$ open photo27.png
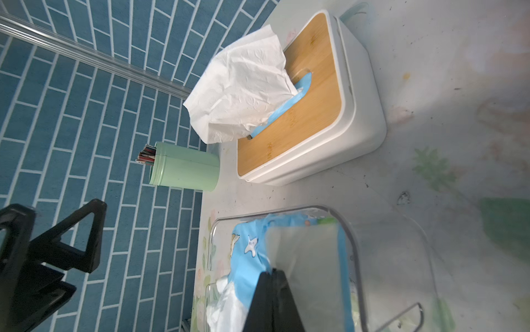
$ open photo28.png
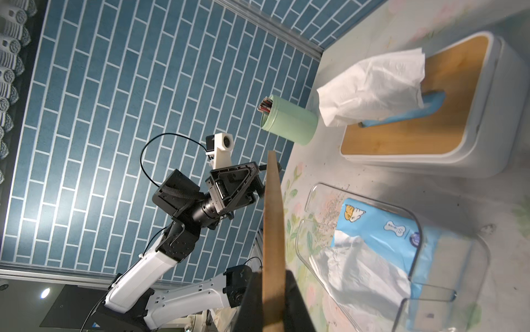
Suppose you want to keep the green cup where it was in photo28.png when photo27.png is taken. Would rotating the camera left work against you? no
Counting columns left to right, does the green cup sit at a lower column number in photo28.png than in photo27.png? no
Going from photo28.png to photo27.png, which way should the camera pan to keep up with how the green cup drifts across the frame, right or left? left
